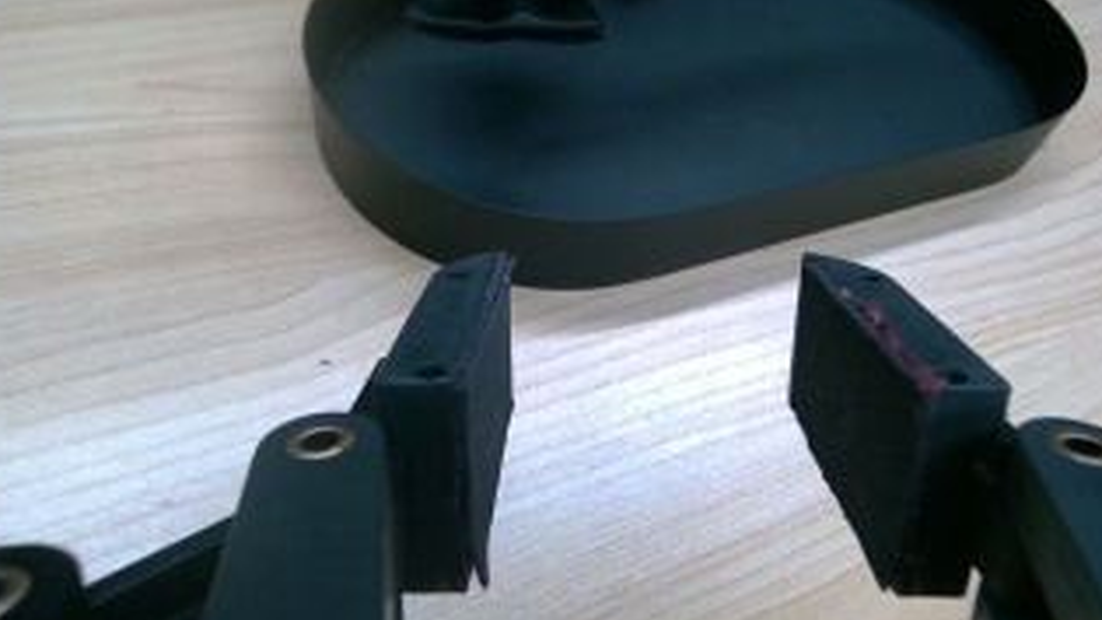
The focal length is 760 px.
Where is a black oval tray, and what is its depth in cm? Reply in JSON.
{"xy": [960, 169], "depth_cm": 25.5}
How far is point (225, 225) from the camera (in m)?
0.212
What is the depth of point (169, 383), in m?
0.180
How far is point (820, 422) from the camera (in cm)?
9.5
